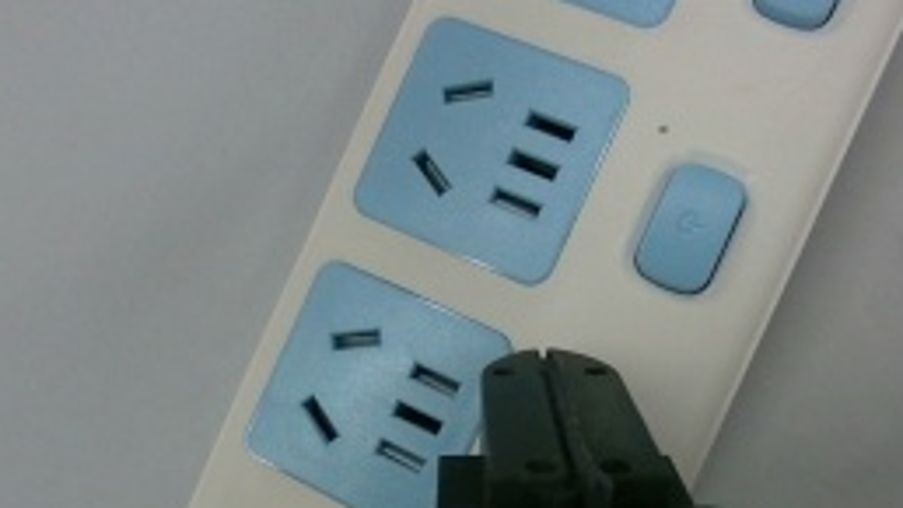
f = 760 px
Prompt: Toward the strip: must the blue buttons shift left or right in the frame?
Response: left

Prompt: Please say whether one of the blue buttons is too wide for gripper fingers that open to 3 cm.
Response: no

